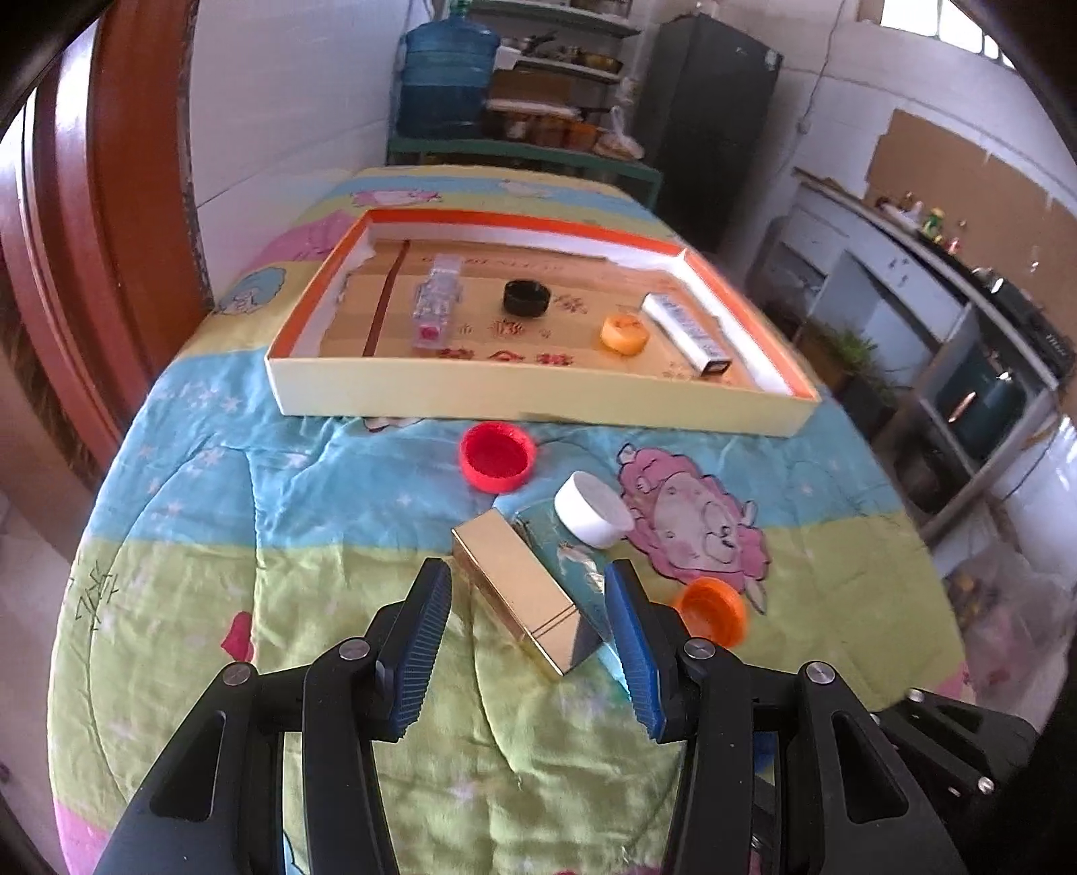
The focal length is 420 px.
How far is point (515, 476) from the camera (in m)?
0.163
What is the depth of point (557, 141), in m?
0.968
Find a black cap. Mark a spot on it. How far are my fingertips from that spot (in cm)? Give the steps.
Where the fingertips would meet: pixel (529, 569), depth ≈ 13.1 cm
Black cap: pixel (527, 298), depth ≈ 25.7 cm
Ahead = object depth - fingertip depth = 25.7 - 13.1 = 12.6 cm
Right of the fingertips ≈ -0.2 cm
Down from the fingertips ≈ -14.1 cm
Total distance = sqrt(ahead^2 + right^2 + down^2) = sqrt(12.6^2 + (-0.2)^2 + (-14.1)^2) = 18.9 cm
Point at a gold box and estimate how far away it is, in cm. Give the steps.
Pixel: (522, 600)
Edges: (496, 612), (547, 571)
Apparent size = sqrt((547 - 496)^2 + (612 - 571)^2) = 65 px
Real size ≈ 2.1 cm
Depth = focal length * real size / apparent size = 420 * 2.1 / 65 = 13.6 cm
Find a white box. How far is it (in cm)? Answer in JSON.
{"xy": [684, 334], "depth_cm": 26.0}
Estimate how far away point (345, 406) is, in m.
0.174
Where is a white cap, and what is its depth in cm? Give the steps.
Pixel: (593, 509)
Edges: (562, 485), (622, 538)
Apparent size = sqrt((622 - 562)^2 + (538 - 485)^2) = 80 px
Real size ≈ 2.9 cm
Depth = focal length * real size / apparent size = 420 * 2.9 / 80 = 15.2 cm
